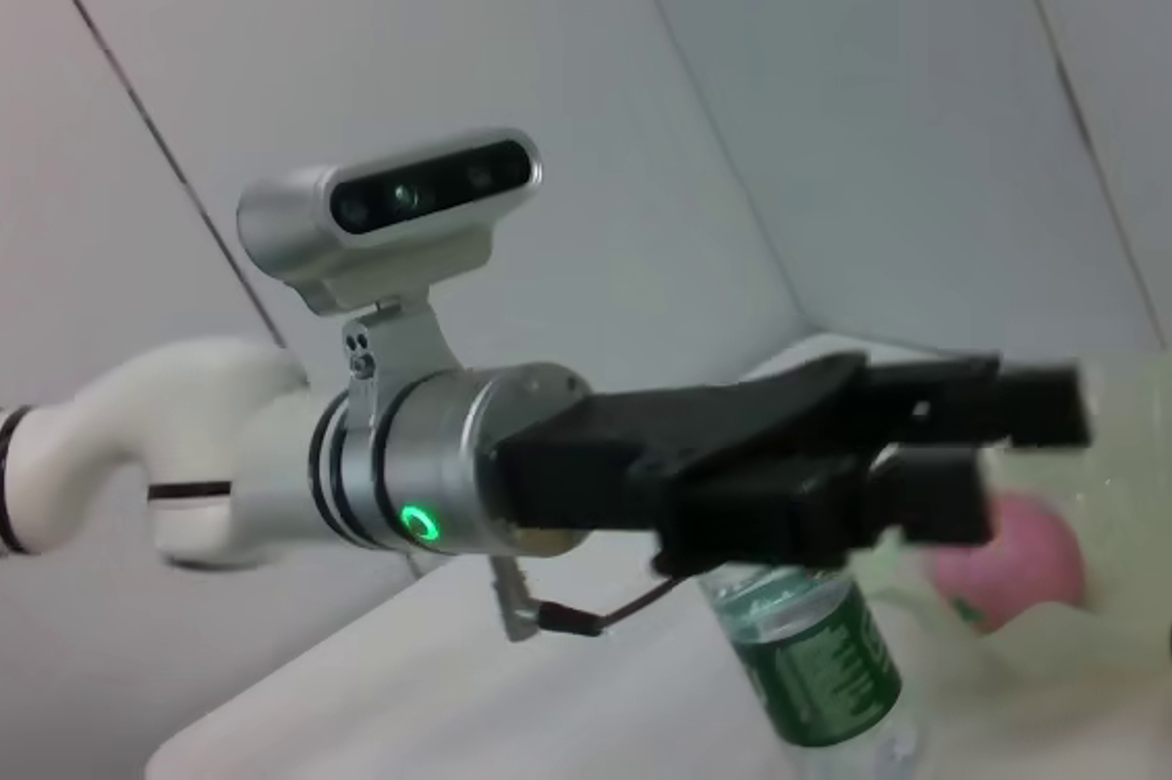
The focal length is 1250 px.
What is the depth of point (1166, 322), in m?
0.669
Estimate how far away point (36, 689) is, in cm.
85.8
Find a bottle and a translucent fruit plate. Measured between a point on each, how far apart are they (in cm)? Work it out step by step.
Bottle: pixel (814, 666), depth ≈ 50.7 cm
Translucent fruit plate: pixel (1166, 409), depth ≈ 62.4 cm
Gap in the image plane ≈ 21.2 cm
Depth gap = 62.4 - 50.7 = 11.7 cm
Distance = √(gap in the image plane² + depth gap²) = √(21.2² + 11.7²) = 24.2 cm
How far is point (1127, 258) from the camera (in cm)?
66.9
